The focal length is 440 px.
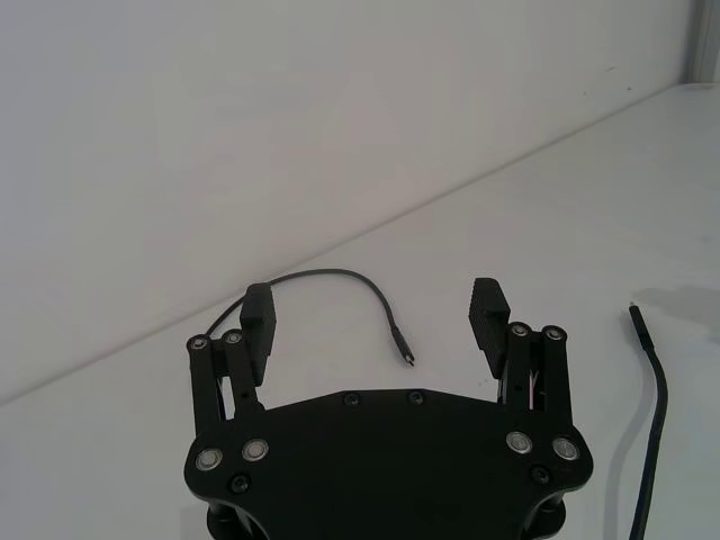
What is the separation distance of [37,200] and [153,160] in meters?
0.102

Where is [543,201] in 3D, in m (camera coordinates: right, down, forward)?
(0.219, -0.083, 0.521)

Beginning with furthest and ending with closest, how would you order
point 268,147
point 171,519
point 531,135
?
1. point 531,135
2. point 268,147
3. point 171,519

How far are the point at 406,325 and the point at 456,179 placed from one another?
308 mm

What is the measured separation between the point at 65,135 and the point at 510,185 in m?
0.503

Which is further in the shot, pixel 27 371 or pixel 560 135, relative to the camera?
pixel 560 135

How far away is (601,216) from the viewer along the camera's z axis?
46.5 centimetres

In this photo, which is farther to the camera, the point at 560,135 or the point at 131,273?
the point at 560,135

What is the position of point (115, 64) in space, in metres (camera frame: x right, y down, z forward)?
(-0.210, -0.178, 0.377)

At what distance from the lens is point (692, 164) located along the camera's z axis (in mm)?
508

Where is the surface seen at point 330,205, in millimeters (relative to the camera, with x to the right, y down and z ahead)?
(-35, -82, 547)

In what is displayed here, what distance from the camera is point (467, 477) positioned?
0.098 metres

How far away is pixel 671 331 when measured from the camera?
326mm

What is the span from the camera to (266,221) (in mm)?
507

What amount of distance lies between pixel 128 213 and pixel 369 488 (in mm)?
411

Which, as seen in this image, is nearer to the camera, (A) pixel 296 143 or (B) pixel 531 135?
(A) pixel 296 143

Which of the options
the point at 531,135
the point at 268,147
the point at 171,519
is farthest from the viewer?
the point at 531,135

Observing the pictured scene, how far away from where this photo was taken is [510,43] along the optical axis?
603 millimetres

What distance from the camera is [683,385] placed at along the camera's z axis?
290 millimetres

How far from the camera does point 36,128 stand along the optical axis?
364mm

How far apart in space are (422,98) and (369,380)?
1.224 ft

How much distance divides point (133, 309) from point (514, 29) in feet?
1.948

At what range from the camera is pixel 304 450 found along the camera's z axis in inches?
4.13
